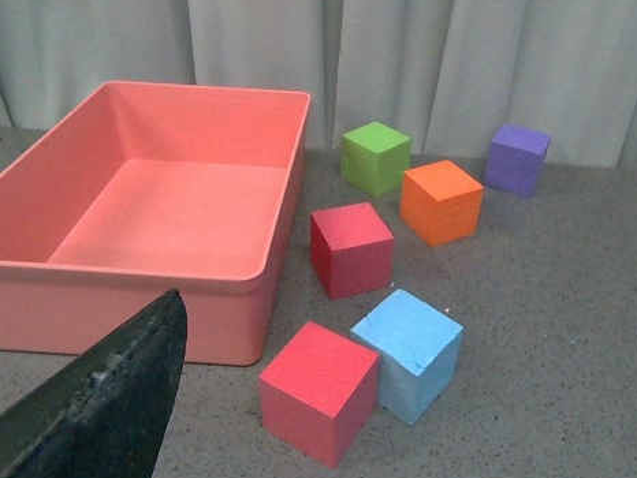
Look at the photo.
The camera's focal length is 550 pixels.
> closer one? point x=134, y=325 / point x=69, y=297
Point x=134, y=325 is in front.
> closer one? point x=260, y=309 / point x=476, y=75
Point x=260, y=309 is in front.
> i need the depth for point x=309, y=189
Roughly 66.0 centimetres.
> I want to know how far point x=134, y=325 is from point x=264, y=220.
They're about 51.5 centimetres apart.
> distance from camera to point x=559, y=68?
Around 64.2 centimetres.
> Where along the depth axis is point x=264, y=220, counting from the camera?
Close to 60.1 centimetres.
